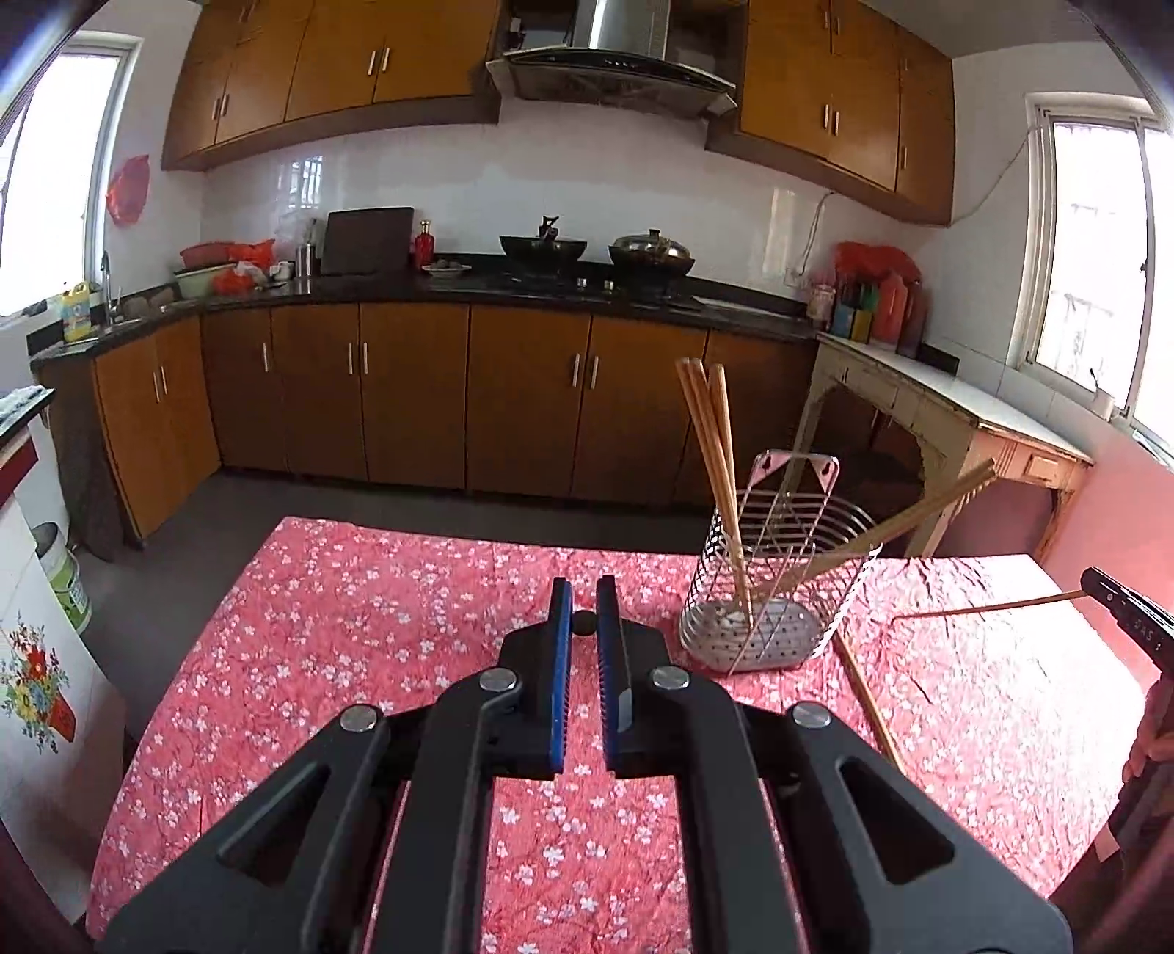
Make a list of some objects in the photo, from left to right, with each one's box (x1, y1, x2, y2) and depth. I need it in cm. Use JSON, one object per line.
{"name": "red plastic bag", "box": [212, 270, 256, 296], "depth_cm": 135.7}
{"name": "red plastic bag", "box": [229, 238, 276, 272], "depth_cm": 148.6}
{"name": "black cutting board", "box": [321, 208, 415, 275], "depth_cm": 158.4}
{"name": "red bottle", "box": [412, 220, 435, 271], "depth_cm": 160.8}
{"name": "black wok", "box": [500, 236, 588, 272], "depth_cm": 139.7}
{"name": "black wok", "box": [609, 245, 695, 282], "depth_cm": 146.2}
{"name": "cooking pot with lid", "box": [609, 229, 695, 277], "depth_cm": 142.0}
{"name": "red plastic bag", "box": [834, 242, 922, 283], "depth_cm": 163.1}
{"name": "red bottle", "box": [869, 272, 908, 352], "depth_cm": 154.1}

